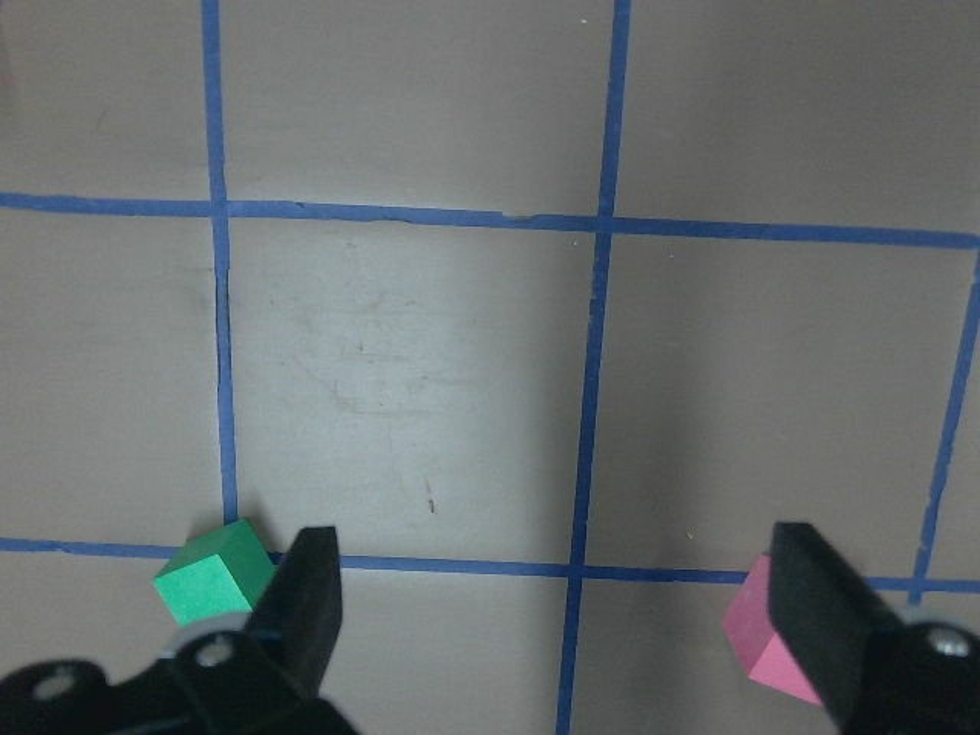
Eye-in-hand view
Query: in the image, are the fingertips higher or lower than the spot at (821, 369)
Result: The fingertips are lower in the image.
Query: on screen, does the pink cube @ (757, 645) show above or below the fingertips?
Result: In the picture, the pink cube @ (757, 645) is below the fingertips.
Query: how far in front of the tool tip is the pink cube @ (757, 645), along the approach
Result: To be level with the pink cube @ (757, 645), the gripper must still advance 0.267 m.
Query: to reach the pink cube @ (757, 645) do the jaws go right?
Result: yep
